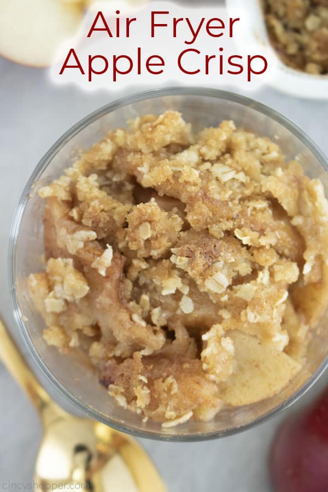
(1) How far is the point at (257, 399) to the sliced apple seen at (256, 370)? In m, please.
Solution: roughly 0.009 metres
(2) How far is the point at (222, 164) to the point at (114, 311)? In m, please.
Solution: roughly 0.054 metres
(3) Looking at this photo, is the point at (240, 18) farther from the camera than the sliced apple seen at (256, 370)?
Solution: yep
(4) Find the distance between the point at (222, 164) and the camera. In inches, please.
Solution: roughly 9.2 inches
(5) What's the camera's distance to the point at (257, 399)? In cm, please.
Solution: roughly 23.2 centimetres
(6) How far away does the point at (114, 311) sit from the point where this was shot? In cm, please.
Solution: roughly 22.4 centimetres
